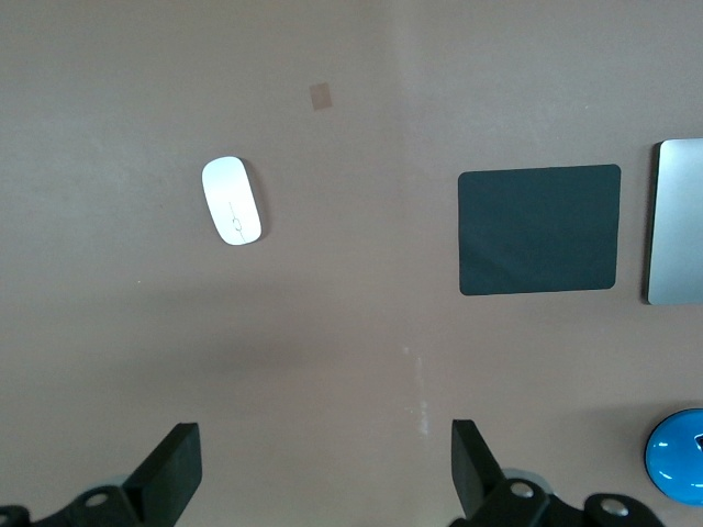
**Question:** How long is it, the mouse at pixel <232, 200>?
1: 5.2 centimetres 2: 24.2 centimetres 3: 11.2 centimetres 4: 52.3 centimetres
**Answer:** 3: 11.2 centimetres

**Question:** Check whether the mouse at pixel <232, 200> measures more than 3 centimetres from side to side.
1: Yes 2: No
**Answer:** 1: Yes

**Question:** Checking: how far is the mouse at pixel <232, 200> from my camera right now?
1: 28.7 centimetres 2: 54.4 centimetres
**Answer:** 2: 54.4 centimetres

